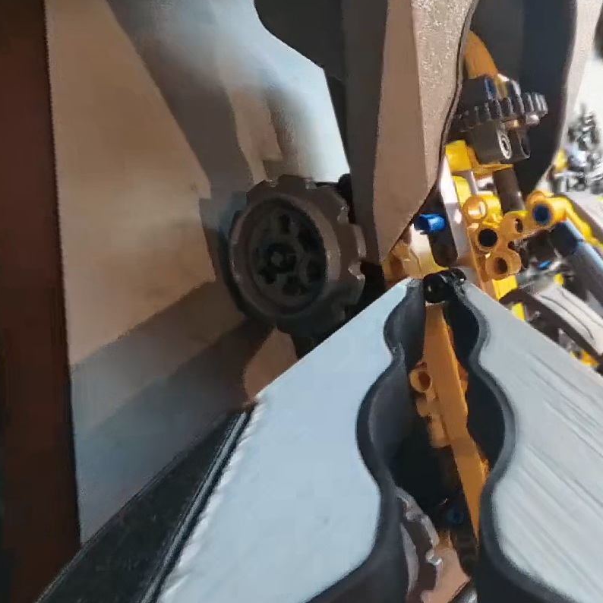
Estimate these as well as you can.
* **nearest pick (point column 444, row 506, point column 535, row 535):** point column 535, row 535
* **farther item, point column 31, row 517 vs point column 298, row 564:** point column 31, row 517
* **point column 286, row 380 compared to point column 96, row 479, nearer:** point column 286, row 380
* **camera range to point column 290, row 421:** 9.4 cm
